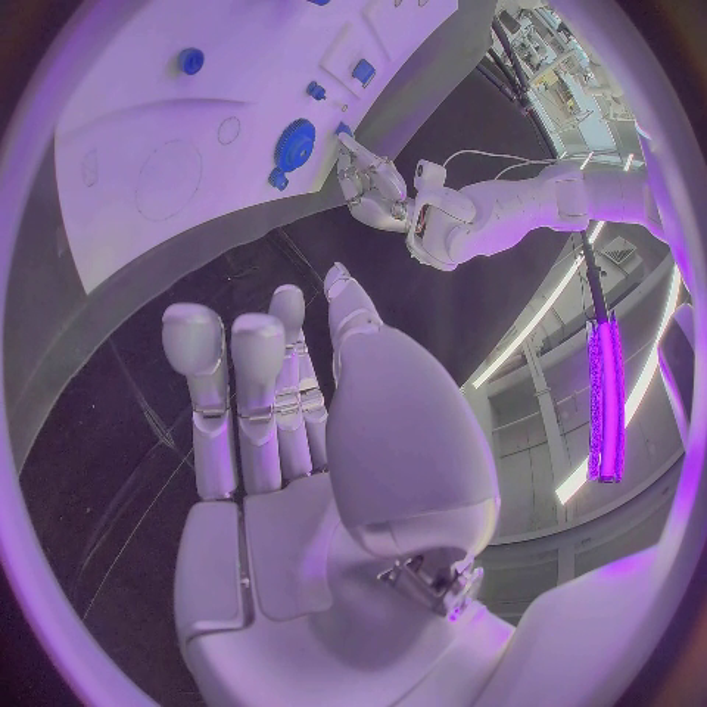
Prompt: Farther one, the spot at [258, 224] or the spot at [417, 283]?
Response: the spot at [417, 283]

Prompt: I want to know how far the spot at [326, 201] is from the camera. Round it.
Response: 43 cm

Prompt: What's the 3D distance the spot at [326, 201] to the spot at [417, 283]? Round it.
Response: 70 cm

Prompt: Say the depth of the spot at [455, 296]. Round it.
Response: 98 cm

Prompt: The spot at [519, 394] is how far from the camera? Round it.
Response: 211 cm

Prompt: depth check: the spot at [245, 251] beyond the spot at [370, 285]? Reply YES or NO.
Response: NO

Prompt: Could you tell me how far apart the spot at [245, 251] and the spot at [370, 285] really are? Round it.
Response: 64 cm

